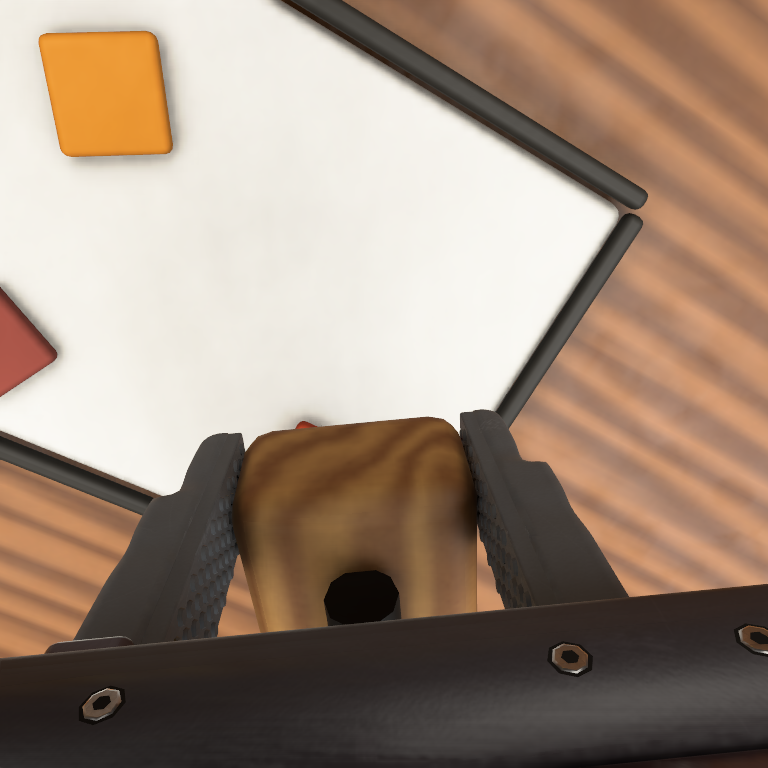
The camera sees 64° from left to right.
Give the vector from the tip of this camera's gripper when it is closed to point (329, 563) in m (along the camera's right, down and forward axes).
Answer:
(-0.004, 0.020, -0.028)

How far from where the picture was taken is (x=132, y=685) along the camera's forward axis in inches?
2.68

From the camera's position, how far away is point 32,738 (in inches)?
2.47

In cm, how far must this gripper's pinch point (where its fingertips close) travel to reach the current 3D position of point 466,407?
11.0

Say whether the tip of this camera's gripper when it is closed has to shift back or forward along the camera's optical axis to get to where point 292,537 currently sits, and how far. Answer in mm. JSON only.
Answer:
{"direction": "back", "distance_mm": 32}

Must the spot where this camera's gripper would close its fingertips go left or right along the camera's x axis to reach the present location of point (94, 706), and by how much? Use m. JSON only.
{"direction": "left", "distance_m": 0.023}

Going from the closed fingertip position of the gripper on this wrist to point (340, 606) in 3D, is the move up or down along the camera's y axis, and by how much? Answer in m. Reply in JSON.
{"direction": "down", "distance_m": 0.028}

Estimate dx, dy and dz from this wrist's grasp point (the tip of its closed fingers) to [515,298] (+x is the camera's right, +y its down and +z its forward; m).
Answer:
(0.060, -0.053, 0.085)

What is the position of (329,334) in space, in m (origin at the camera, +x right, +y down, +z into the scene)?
(-0.022, -0.020, 0.249)

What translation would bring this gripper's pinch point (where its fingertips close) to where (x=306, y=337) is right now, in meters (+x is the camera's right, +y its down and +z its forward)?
(-0.024, -0.038, 0.086)

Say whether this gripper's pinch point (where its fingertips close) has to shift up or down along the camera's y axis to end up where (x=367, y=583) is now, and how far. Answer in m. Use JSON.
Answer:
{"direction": "down", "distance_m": 0.024}

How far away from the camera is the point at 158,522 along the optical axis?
4.75 inches

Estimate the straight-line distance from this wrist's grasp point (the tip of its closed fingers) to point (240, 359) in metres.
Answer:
0.105

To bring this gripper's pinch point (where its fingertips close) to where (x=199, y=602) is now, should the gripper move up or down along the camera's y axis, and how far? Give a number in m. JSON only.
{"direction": "down", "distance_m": 0.020}

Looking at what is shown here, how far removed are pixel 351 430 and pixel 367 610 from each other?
0.042m

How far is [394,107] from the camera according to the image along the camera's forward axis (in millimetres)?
220

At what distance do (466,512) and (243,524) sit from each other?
0.156ft

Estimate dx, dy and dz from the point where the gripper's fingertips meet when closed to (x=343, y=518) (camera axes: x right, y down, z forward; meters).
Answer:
(-0.001, 0.010, -0.033)

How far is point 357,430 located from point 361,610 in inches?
1.65

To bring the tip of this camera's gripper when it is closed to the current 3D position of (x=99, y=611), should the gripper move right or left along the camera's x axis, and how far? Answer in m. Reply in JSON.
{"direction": "left", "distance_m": 0.038}
